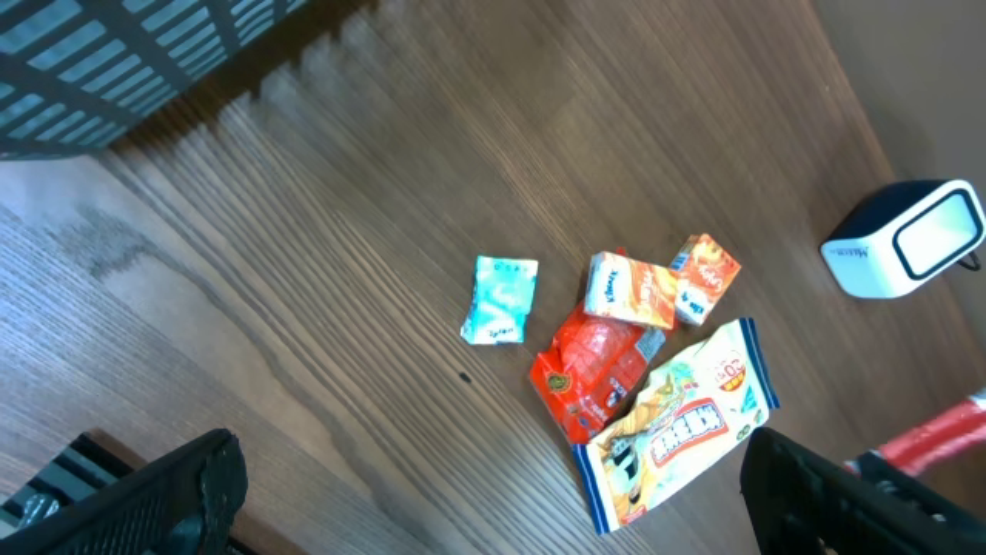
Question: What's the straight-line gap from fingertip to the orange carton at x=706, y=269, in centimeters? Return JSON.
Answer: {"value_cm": 42.6}

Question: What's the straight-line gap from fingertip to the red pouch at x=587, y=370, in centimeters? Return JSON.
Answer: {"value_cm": 34.7}

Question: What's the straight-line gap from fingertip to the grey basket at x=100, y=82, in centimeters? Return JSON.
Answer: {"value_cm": 25.7}

